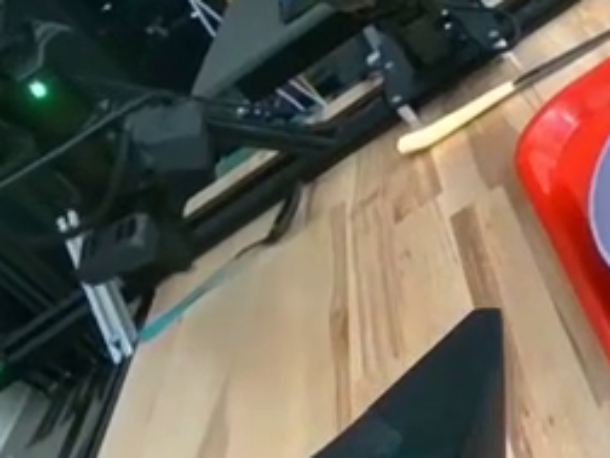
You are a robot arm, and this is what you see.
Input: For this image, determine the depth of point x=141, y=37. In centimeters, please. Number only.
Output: 399.9
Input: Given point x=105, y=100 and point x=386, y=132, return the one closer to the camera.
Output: point x=105, y=100
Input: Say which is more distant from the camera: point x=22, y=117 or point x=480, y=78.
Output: point x=480, y=78
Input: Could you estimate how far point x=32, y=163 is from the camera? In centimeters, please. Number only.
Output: 60.1
